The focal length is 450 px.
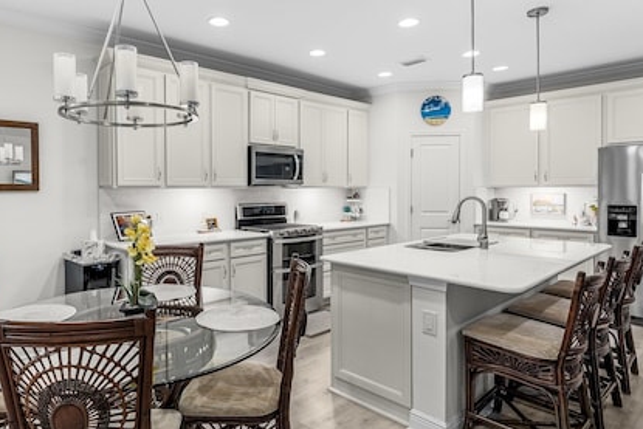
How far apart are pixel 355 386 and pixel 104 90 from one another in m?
3.05

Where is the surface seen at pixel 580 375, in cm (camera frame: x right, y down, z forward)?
(125, 79, 246)

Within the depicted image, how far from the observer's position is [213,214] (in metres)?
4.67

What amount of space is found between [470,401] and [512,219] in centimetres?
413

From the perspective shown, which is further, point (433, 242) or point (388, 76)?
point (388, 76)

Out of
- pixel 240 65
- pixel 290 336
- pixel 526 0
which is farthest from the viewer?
pixel 240 65

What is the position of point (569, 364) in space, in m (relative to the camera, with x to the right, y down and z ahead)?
(1.17, 0.72, 2.39)

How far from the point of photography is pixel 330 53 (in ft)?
14.9

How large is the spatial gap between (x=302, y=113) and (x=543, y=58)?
8.45ft

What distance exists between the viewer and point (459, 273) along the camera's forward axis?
8.20 ft

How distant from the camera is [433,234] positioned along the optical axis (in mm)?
6082

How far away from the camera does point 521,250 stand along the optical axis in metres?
3.46

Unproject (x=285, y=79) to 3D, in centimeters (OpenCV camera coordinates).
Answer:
(-46, -165, 536)

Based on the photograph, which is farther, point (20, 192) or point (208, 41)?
point (208, 41)

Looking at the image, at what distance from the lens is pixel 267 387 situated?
2.02 metres

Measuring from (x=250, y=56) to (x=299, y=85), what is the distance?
116 cm

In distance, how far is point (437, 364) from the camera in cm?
258

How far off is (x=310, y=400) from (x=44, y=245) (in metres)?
2.42

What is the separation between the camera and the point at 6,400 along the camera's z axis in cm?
117

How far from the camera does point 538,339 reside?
2.45 metres

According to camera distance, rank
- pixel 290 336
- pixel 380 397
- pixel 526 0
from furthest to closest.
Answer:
pixel 526 0 > pixel 380 397 > pixel 290 336

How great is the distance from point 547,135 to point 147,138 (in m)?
4.61

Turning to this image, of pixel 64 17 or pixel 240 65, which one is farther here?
pixel 240 65
